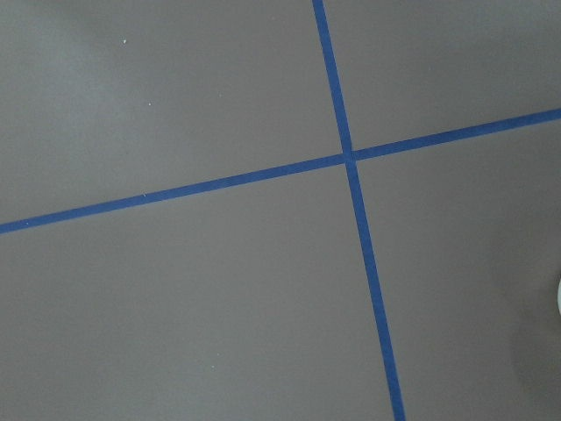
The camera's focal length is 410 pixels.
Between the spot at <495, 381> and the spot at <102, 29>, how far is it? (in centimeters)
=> 51.2 centimeters.
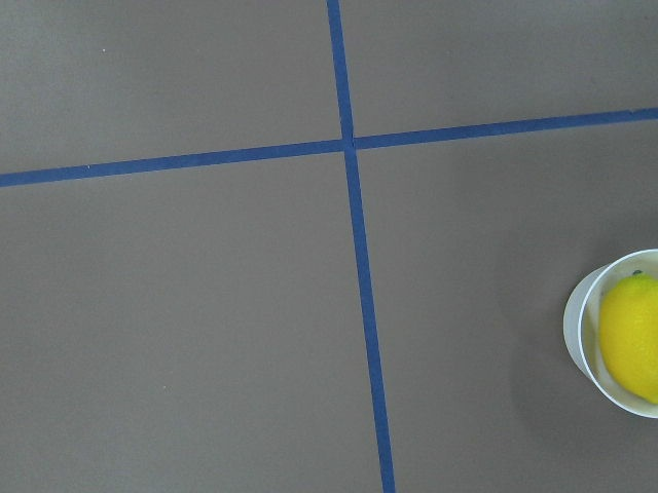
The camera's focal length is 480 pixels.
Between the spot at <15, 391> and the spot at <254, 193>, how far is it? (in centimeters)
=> 23.9 centimeters.
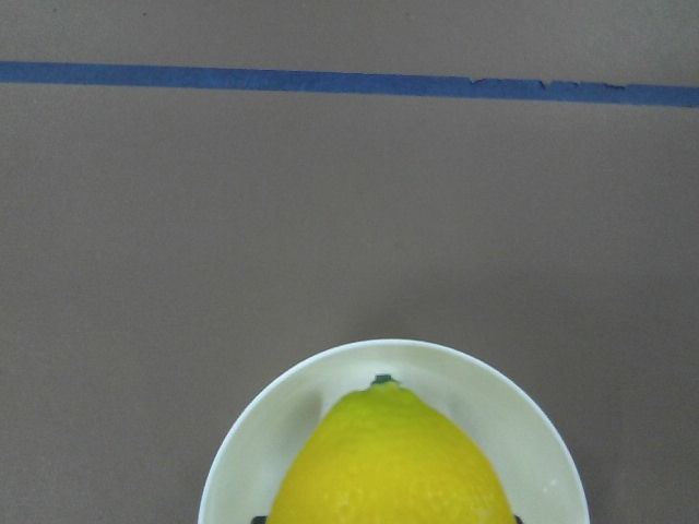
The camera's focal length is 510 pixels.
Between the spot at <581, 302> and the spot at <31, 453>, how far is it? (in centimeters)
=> 23.2 centimeters.
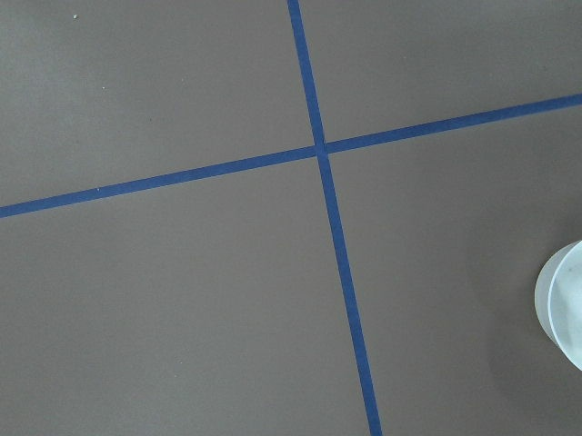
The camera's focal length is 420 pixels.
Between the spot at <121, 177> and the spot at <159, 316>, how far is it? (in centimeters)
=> 13.1 centimeters.
